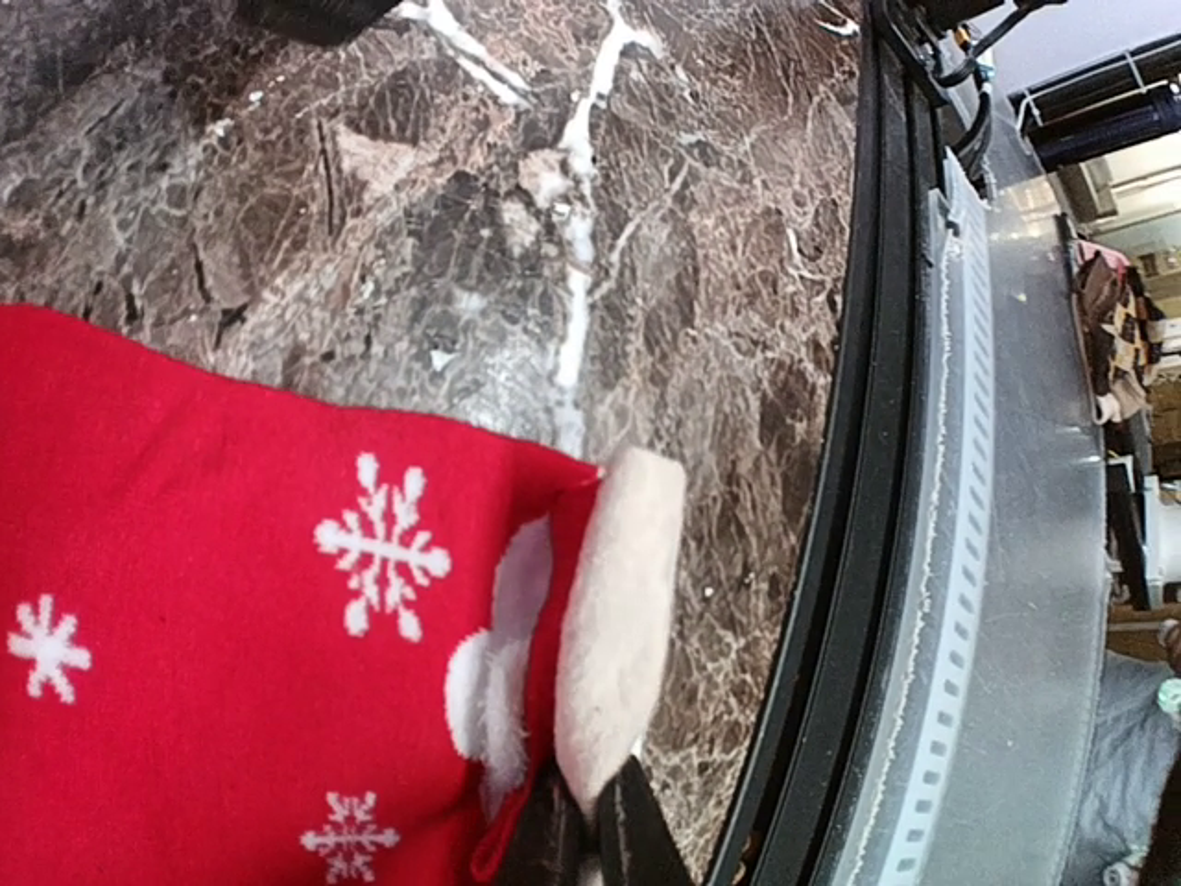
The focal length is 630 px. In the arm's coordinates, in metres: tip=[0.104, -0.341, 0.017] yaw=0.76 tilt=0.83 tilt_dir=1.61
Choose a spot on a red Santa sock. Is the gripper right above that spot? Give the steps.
Red Santa sock: pixel (281, 604)
Where the gripper would land: (549, 758)
Gap right in the image: about -0.045 m
Gap up in the image: about 0.029 m
Image right, in the arm's axes = (cos(yaw), sin(yaw)) = (cos(0.76), sin(0.76)) = (0.725, 0.689)
Image up, in the arm's axes = (-sin(yaw), cos(yaw)) = (-0.689, 0.725)
Move = gap right * image right + gap up * image up = -0.045 * (0.725, 0.689) + 0.029 * (-0.689, 0.725) = (-0.053, -0.010) m
Target = tip + move = (0.104, -0.341) + (-0.053, -0.010) = (0.051, -0.351) m
Length of the move = sqrt((-0.053)^2 + (-0.010)^2) = 0.054 m
Lined up (within 0.02 m)? 0.054 >= 0.02, so no
